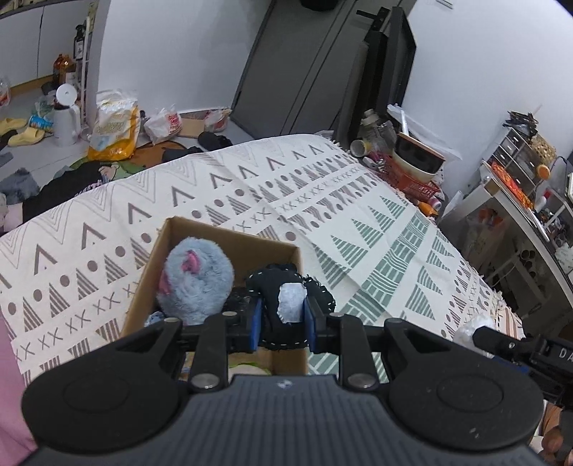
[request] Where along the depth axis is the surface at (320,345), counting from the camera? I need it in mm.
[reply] 96 mm.
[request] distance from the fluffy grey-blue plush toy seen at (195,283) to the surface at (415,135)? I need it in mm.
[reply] 790 mm.
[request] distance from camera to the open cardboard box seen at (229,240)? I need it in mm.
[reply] 275 mm.
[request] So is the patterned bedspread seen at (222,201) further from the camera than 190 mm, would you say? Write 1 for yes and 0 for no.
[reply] 1
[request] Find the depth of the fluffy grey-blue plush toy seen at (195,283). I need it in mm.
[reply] 238 mm.
